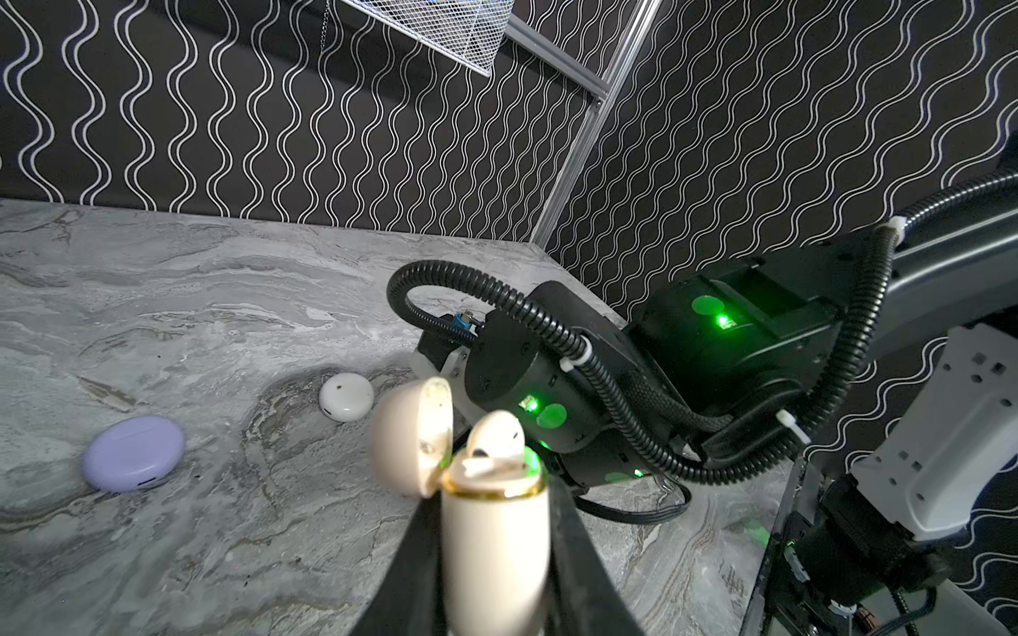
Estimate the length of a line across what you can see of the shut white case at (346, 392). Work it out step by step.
Real size ≈ 4.6 cm
Edges: (346, 372), (346, 422)
Size in pixels = 422 − 372 = 50 px
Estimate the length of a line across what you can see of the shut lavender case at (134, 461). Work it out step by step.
Real size ≈ 4.8 cm
Edges: (126, 419), (140, 490)
Size in pixels = √((140 − 126)² + (490 − 419)²) = 72 px
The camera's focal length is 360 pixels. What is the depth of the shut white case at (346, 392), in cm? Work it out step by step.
Distance from the camera = focal length × real size ÷ size in pixels = 360 × 4.6 ÷ 50 = 33.1 cm
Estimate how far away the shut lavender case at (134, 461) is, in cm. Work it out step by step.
Distance from the camera = focal length × real size ÷ size in pixels = 360 × 4.8 ÷ 72 = 24.0 cm
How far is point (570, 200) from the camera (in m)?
1.006
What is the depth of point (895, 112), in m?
0.547
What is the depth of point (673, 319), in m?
0.200
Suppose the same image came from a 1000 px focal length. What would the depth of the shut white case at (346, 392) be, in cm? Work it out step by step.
Distance from the camera = focal length × real size ÷ size in pixels = 1000 × 4.6 ÷ 50 = 92.0 cm
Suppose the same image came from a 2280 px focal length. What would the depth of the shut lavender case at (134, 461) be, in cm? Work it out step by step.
Distance from the camera = focal length × real size ÷ size in pixels = 2280 × 4.8 ÷ 72 = 152.0 cm
